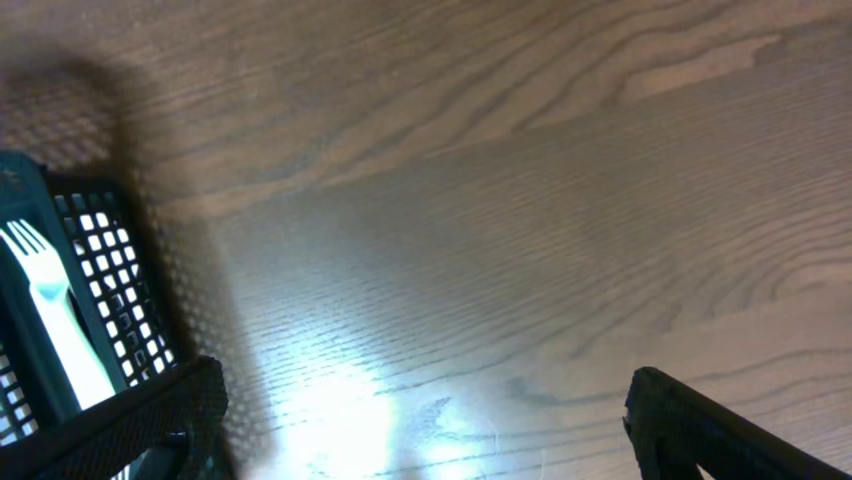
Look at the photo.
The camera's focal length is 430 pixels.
(1) Give me the fingertip distance to the white plastic fork. (in centimetres)
Solution: 31.6
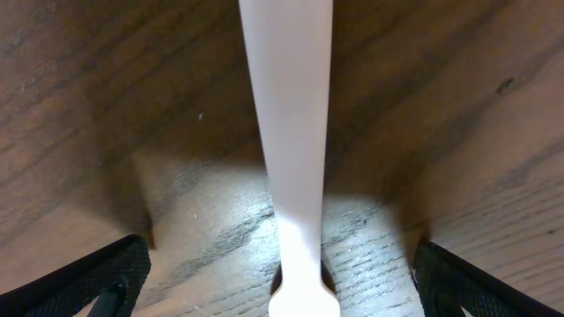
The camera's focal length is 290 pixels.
(2) Give me the fingertip distance to the white spoon. (in centimetres)
Solution: 7.2
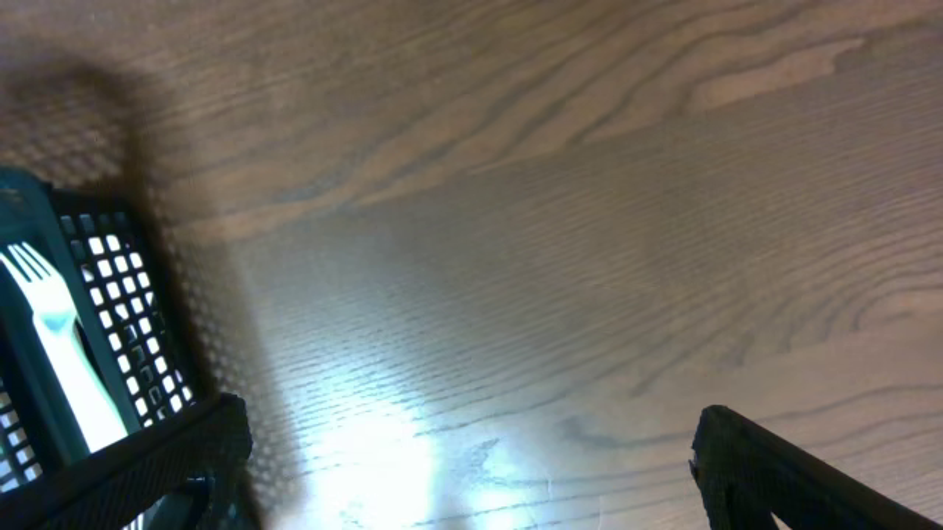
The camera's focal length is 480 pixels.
(3) Give me the fingertip distance to the white plastic fork. (in centimetres)
Solution: 31.6
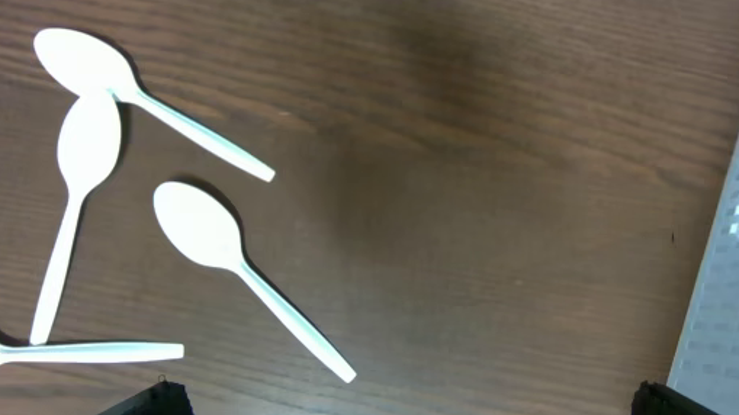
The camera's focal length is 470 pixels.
(4) Give me the fingertip distance to the white spoon at [196, 221]. (in centimetres)
Solution: 24.8
